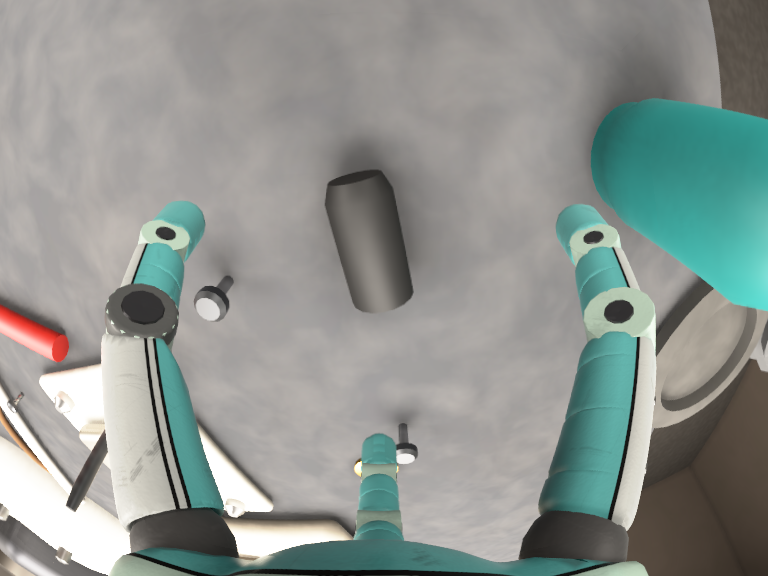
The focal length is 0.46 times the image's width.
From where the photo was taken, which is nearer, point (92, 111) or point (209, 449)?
point (92, 111)

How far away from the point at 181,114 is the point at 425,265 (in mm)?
174

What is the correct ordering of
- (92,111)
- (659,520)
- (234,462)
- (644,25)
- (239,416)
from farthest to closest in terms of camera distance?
1. (659,520)
2. (234,462)
3. (239,416)
4. (92,111)
5. (644,25)

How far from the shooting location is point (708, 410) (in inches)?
66.56

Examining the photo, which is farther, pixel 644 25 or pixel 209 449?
pixel 209 449

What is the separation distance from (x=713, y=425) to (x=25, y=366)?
3677 mm

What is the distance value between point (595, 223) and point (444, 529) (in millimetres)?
497

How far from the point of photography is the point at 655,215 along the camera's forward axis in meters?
0.13

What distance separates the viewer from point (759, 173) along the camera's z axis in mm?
66

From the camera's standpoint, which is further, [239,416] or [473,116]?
[239,416]

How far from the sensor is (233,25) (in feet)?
0.46

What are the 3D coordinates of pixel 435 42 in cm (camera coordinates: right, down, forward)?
(2.7, -12.7, 15.0)

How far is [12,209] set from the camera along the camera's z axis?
178 mm

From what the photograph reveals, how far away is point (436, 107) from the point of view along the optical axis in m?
0.17

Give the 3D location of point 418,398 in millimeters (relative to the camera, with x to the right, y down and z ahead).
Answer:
(28, 89, 273)

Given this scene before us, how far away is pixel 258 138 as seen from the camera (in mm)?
174

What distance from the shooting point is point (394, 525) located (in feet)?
0.37

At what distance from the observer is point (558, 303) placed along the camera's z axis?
0.23 meters

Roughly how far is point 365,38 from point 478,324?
19.2cm

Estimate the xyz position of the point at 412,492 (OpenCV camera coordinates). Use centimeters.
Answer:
(3.3, 23.5, 35.7)

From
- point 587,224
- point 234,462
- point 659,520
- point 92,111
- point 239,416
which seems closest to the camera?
point 587,224

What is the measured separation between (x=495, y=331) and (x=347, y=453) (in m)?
0.19

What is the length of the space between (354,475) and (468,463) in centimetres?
12.0
